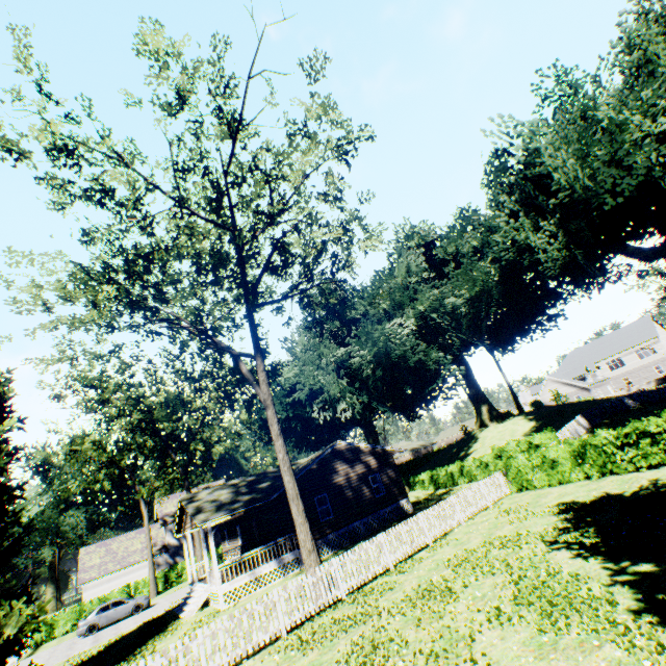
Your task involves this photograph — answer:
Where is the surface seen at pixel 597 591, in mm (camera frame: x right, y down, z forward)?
(5778, 5642, 7266)

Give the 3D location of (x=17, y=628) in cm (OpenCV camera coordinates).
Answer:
(-1082, 1011, 1141)

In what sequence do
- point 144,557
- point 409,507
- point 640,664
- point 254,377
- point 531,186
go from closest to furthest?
point 640,664 → point 254,377 → point 531,186 → point 409,507 → point 144,557

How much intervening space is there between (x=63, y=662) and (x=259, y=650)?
18.7m

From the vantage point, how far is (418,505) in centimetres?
2862

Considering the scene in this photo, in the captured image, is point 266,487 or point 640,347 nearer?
point 266,487

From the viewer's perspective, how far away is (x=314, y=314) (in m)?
42.2

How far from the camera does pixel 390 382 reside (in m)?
37.0

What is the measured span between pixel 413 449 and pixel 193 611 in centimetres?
6059

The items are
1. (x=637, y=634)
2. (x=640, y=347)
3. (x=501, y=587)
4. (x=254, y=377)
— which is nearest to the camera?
(x=637, y=634)

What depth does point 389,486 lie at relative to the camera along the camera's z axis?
87.3ft

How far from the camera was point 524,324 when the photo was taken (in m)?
39.2

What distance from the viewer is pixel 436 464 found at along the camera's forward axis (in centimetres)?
4688

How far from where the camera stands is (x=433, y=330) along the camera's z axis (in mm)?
38125

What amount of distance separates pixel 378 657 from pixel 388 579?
5.57 meters

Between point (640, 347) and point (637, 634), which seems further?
point (640, 347)

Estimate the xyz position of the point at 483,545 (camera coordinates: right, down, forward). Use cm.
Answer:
(575, 814, 1274)

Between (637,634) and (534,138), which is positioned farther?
(534,138)

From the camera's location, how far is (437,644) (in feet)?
24.7

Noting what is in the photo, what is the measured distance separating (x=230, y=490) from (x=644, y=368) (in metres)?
73.6

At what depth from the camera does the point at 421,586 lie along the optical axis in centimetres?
1112

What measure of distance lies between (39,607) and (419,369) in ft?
101

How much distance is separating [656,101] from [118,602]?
49.3 m
